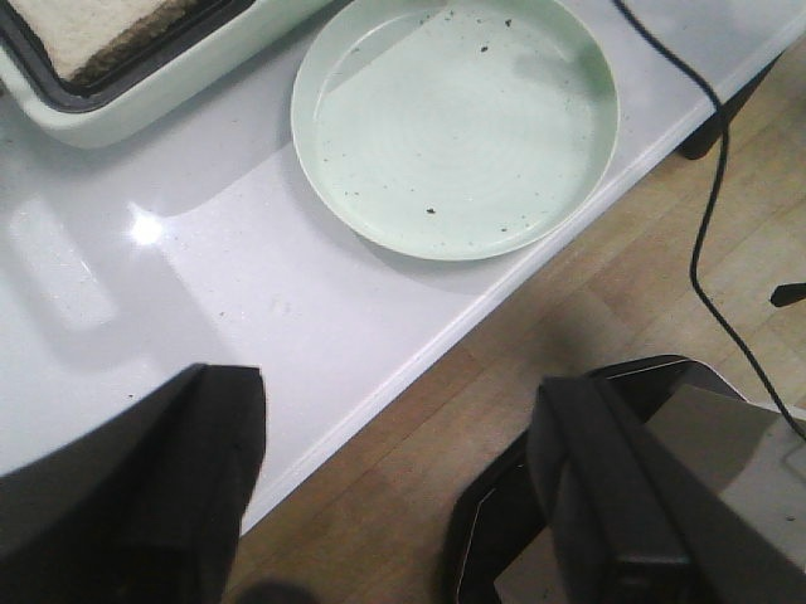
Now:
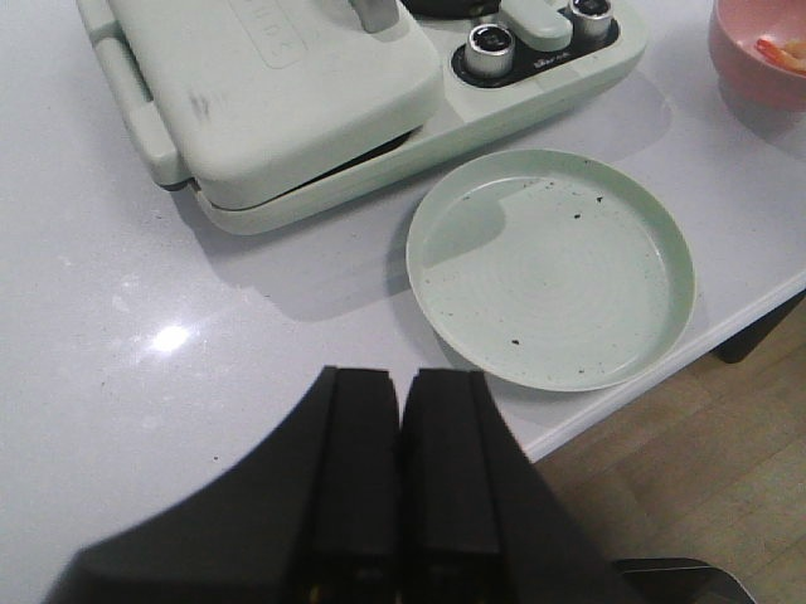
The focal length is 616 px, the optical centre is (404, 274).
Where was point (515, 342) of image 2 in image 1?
[430, 211]
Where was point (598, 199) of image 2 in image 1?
[507, 23]
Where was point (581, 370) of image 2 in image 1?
[503, 228]
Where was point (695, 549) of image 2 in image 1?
[671, 344]
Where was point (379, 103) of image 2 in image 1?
out of view
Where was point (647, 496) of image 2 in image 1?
[622, 305]
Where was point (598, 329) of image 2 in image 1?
[519, 178]
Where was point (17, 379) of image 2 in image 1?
out of view
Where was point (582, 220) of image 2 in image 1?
[490, 53]
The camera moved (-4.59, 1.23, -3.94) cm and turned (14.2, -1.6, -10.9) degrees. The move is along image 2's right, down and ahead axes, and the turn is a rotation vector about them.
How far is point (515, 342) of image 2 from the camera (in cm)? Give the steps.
Same point in image 1: (430, 211)
Lens distortion: small
With the camera's turn undone = (430, 211) rotated by (-14.2, 1.6, 10.9) degrees = (444, 371)
Shift in x = 444 - 515 = -71 px
Pixels from centre = 444 - 404 = 40 px
Depth = (focal length * move right - pixels from centre * move ahead) / shift = (616 * (-4.59) - 40 * (-3.94)) / (-71) = (-2827.44 - (-157.6)) / (-71) = -2669.84 / (-71) = 37.6 cm
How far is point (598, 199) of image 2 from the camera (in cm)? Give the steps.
Same point in image 1: (507, 23)
Lens distortion: small
With the camera's turn undone = (507, 23) rotated by (-14.2, 1.6, 10.9) degrees = (547, 210)
Shift in x = 547 - 598 = -51 px
Pixels from centre = 547 - 404 = 143 px
Depth = (focal length * move right - pixels from centre * move ahead) / shift = (616 * (-4.59) - 143 * (-3.94)) / (-51) = (-2827.44 - (-563.42)) / (-51) = -2264.02 / (-51) = 44.4 cm
